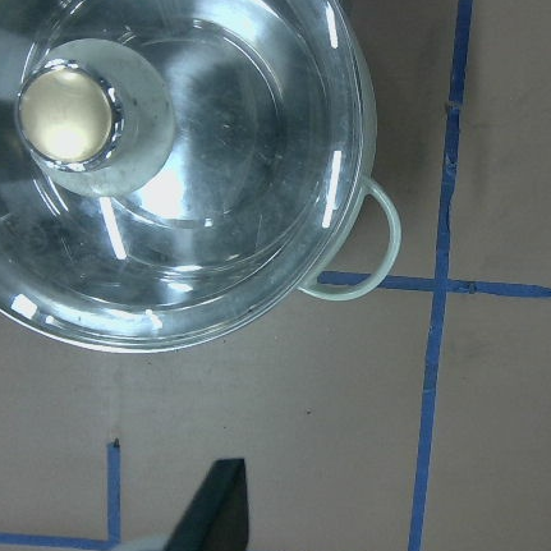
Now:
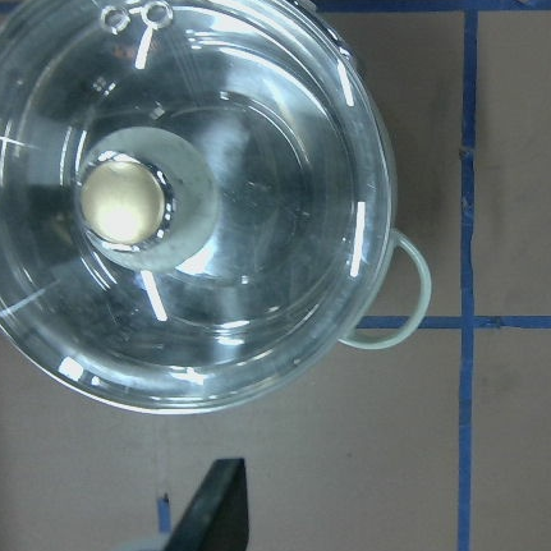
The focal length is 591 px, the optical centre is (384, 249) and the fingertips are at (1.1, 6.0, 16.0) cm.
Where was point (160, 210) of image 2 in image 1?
[107, 129]
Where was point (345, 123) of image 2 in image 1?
[321, 56]
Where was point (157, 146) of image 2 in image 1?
[111, 60]
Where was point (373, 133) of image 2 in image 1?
[351, 70]
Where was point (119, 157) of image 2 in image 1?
[66, 67]
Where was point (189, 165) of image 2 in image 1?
[145, 84]
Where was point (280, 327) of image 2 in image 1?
[241, 272]
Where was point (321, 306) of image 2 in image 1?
[283, 250]
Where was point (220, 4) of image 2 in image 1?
out of view
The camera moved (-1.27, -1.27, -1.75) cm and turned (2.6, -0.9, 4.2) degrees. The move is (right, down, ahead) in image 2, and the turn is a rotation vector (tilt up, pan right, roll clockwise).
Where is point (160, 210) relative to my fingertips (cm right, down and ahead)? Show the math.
Same point in image 1: (107, 129)
Lens distortion: small
Corrected for the turn = (107, 129) rotated by (-2.6, 0.9, -4.2) degrees = (113, 177)
Shift in x = 113 - 160 = -47 px
Pixels from centre = 113 - 384 = -271 px
Depth = (focal length * move right - pixels from centre * move ahead) / shift = (591 * (-1.27) - (-271) * (-1.75)) / (-47) = (-750.57 - 474.25) / (-47) = -1224.82 / (-47) = 26.1 cm
Right of the camera = (x - centre x) * depth / focal length = (160 - 384) * 26.1 / 591 = -9.9 cm
Down from the camera = (y - centre y) * depth / focal length = (210 - 249) * 26.1 / 591 = -1.7 cm
From the fingertips = (right, down, depth) - fingertips = (-9.9, -1.7, 26.1) - (1.1, 6.0, 16.0) = (-11.0, -7.7, 10.1) cm
Between the fingers? no
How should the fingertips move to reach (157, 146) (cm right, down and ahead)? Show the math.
Same point in image 1: (111, 60)
Lens distortion: small
Corrected for the turn = (111, 60) rotated by (-2.6, 0.9, -4.2) degrees = (114, 110)
Shift in x = 114 - 157 = -43 px
Pixels from centre = 114 - 384 = -270 px
Depth = (focal length * move right - pixels from centre * move ahead) / shift = (591 * (-1.27) - (-270) * (-1.75)) / (-43) = (-750.57 - 472.5) / (-43) = -1223.07 / (-43) = 28.4 cm
Right of the camera = (x - centre x) * depth / focal length = (157 - 384) * 28.4 / 591 = -10.9 cm
Down from the camera = (y - centre y) * depth / focal length = (146 - 249) * 28.4 / 591 = -4.9 cm
From the fingertips = (right, down, depth) - fingertips = (-10.9, -4.9, 28.4) - (1.1, 6.0, 16.0) = (-12.0, -10.9, 12.4) cm
Between the fingers? no
